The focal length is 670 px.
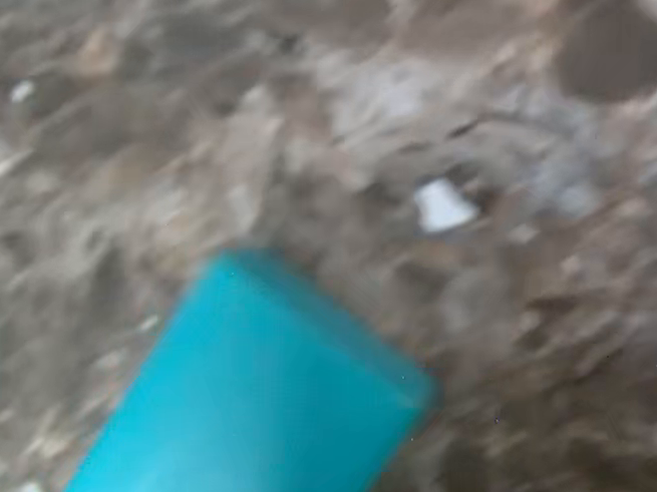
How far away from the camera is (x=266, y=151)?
0.098m

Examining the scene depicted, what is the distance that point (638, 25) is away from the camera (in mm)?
84

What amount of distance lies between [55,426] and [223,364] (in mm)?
36

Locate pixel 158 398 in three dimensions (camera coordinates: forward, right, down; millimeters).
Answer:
(87, -19, 17)

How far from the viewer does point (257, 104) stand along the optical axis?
98 mm

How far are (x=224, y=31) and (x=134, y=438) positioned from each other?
0.049 meters

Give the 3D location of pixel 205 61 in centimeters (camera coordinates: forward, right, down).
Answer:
(10.0, -1.4, -2.2)

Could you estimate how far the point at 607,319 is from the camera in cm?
8.7

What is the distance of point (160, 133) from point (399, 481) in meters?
0.054

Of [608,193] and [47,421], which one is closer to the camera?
[608,193]

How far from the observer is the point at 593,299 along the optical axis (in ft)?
0.286

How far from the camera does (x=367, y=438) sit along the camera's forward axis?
81mm

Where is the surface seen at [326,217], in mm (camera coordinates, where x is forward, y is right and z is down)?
(97, 1, -3)

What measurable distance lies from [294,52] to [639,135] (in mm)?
47

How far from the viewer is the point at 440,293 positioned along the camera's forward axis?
0.304ft

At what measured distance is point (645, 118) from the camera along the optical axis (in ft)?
0.277

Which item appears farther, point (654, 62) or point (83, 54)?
point (83, 54)

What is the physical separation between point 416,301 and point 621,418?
0.033 meters

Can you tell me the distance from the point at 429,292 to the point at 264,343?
0.92 inches

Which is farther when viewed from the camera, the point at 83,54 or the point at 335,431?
the point at 83,54

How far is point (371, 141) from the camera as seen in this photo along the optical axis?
95mm
